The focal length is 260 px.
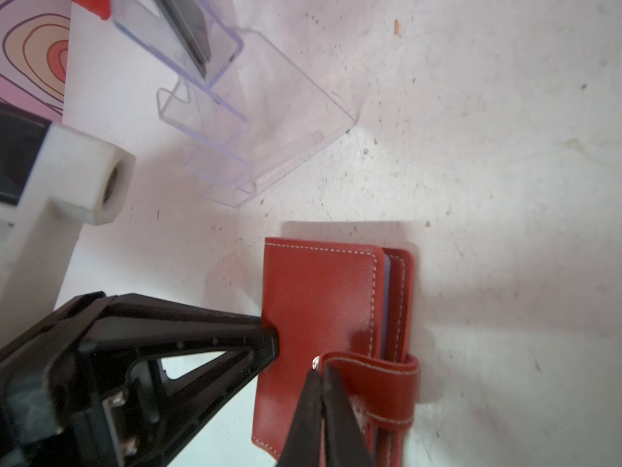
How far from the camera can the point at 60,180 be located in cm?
9.6

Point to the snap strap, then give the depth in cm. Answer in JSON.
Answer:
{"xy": [367, 366], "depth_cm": 9.6}

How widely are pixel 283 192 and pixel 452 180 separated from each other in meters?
0.092

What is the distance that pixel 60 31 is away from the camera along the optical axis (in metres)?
0.580

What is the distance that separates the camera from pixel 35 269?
0.330ft

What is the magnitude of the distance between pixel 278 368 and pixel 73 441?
0.080 meters

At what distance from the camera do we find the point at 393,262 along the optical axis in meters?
0.109

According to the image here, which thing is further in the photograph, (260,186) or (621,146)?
(260,186)

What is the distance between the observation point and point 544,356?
8.4cm

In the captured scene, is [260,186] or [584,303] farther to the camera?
[260,186]

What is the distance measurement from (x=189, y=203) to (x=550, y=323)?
235 mm

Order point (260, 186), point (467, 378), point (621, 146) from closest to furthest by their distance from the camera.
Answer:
1. point (621, 146)
2. point (467, 378)
3. point (260, 186)

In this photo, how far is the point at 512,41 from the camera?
0.305ft

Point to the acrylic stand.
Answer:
[268, 121]

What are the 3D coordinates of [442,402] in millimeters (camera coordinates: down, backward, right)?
(63, -103, 53)

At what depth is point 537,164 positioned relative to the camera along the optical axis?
0.285ft

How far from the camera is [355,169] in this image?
0.423 feet

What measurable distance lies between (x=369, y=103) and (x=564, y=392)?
12.7cm

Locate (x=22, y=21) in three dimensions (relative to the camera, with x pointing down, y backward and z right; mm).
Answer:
(-399, -538, -576)
